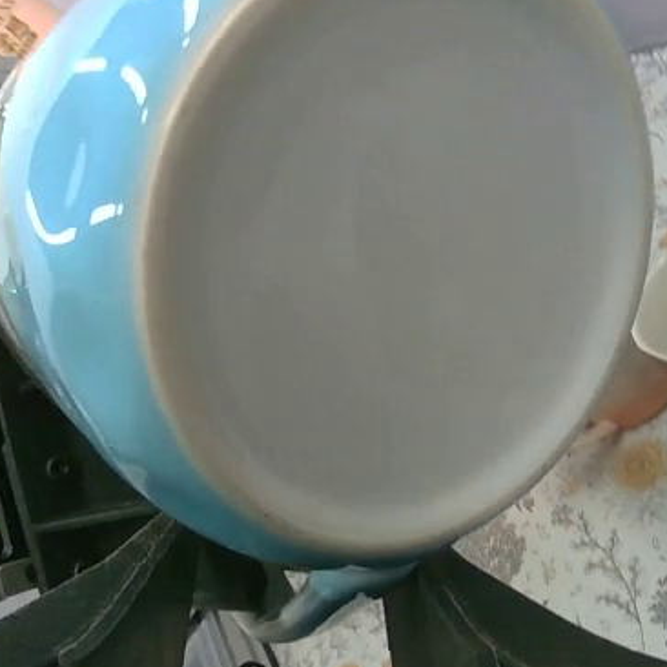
<question>Give the straight-line distance between the light-blue mug at (312,234) and the tool tip. Roughly is fine.</question>
<answer>8 centimetres</answer>
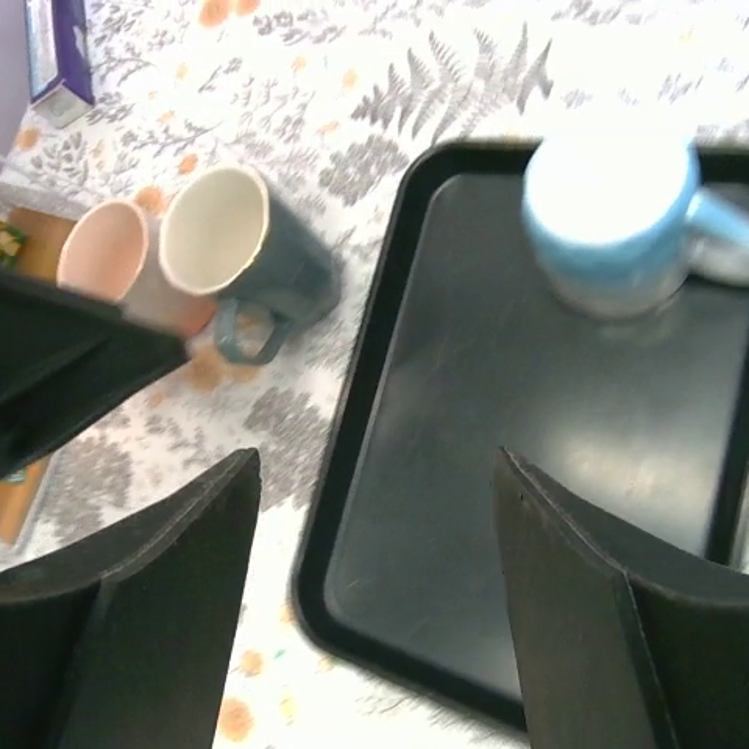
<question>Give the straight-line distance between the pink mug at (110,264) and the tool tip. Roughly is fine.</question>
<answer>40 centimetres</answer>
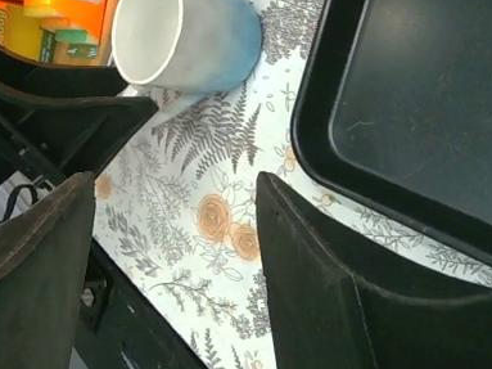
<question>Give the straight-line distance between the black tray at (442,108) and the tool tip. Roughly is fine.</question>
<answer>21 centimetres</answer>
